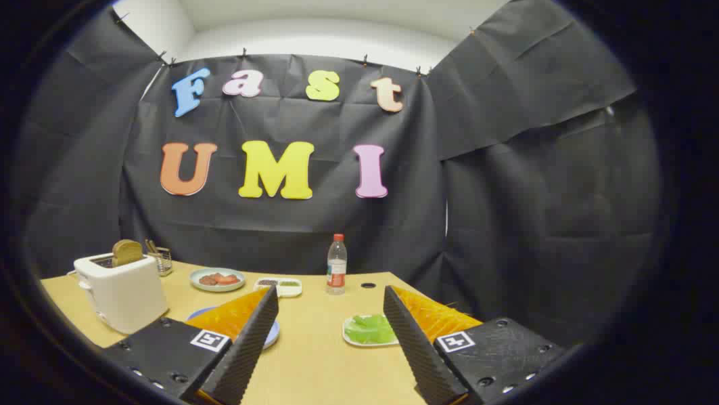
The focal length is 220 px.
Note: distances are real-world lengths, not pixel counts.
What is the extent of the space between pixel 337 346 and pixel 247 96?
1277mm

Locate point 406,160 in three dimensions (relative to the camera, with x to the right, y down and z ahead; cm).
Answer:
(26.4, -26.4, 118.3)

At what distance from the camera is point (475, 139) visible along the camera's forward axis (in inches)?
36.42

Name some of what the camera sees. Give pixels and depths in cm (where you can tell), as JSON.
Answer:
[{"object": "blue plate", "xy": [271, 334]}, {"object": "small white two-part dish", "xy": [281, 286], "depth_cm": 65.3}, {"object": "red cap", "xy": [339, 238], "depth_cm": 67.9}, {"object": "wooden table", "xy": [320, 364]}, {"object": "white toaster", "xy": [121, 289]}, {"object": "small white tray", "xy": [352, 342], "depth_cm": 34.9}]

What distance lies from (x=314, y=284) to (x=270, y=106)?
1.000 metres

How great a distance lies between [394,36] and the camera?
1.155 meters

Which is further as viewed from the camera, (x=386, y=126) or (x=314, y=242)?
(x=386, y=126)

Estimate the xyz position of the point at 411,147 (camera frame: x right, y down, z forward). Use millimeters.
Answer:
(303, -353, 1190)

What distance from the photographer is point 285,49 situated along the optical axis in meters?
0.982

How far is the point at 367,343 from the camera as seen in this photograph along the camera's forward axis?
344 millimetres

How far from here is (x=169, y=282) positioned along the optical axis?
1.514ft

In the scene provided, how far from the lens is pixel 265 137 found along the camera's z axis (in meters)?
0.971

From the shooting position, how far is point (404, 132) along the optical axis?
116.7 centimetres

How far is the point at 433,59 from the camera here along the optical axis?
1230 millimetres

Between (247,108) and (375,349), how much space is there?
1246 millimetres

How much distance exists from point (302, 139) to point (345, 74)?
1.883 ft

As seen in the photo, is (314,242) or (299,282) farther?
(314,242)

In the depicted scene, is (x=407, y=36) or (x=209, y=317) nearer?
(x=209, y=317)
